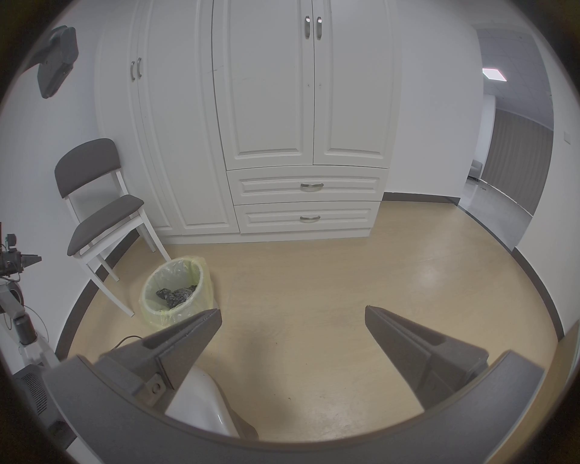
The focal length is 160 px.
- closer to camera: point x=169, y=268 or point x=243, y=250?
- point x=169, y=268
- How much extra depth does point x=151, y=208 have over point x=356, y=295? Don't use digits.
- five inches
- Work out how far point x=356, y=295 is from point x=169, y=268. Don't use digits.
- thirty inches
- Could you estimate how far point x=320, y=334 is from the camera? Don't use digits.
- twenty inches
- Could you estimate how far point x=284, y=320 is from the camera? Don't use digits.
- twenty-two inches
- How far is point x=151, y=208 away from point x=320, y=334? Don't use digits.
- forty-four inches
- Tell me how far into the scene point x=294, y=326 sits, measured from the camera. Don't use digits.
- twenty-one inches
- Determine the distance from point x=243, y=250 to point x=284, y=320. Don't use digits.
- nineteen inches
